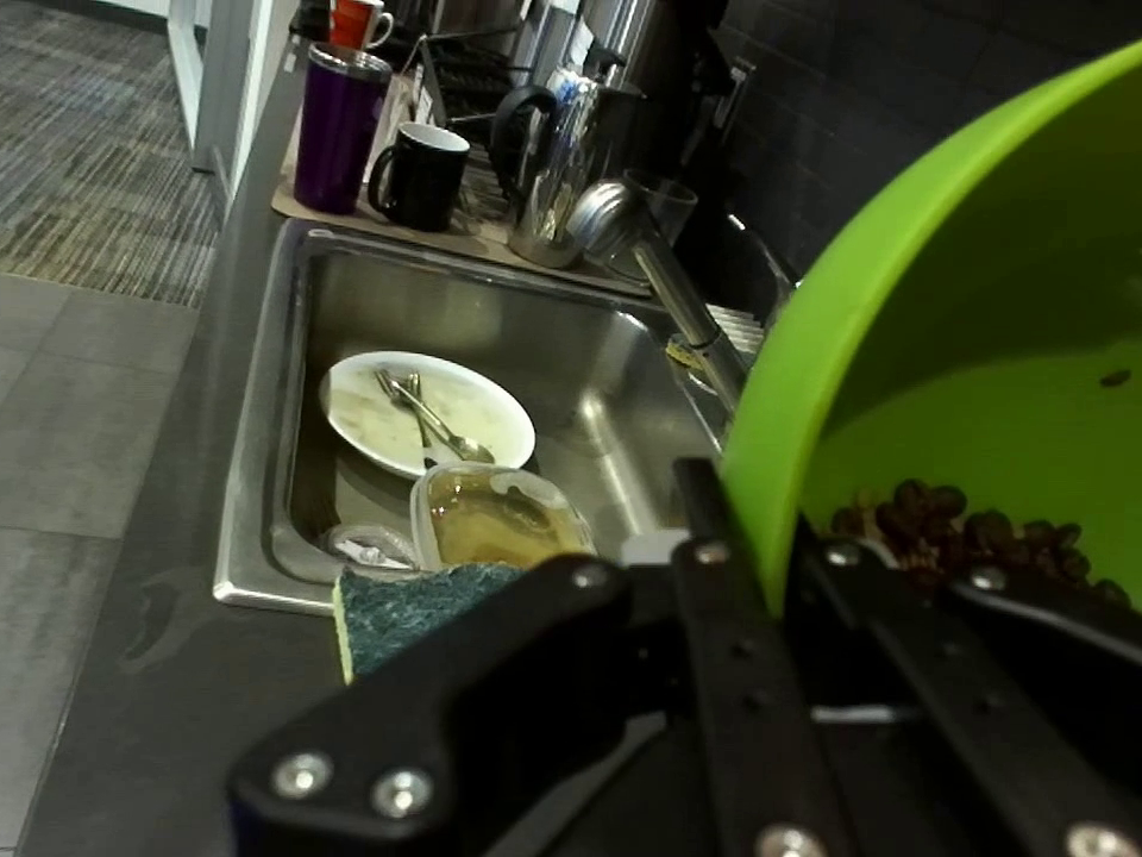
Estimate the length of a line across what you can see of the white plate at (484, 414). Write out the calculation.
True size: about 21.0 cm
Edges: (326, 414), (527, 414)
Apparent size = 527 - 326 = 201 px
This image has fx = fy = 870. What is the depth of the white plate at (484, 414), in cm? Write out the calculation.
Distance from the camera = focal length * true size / apparent size = 870 * 21.0 / 201 = 90.9 cm
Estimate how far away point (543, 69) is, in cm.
127.2
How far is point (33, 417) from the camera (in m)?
1.821
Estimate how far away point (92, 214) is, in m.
2.738
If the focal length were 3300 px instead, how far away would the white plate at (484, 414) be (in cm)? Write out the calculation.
Distance from the camera = focal length * true size / apparent size = 3300 * 21.0 / 201 = 344.8 cm
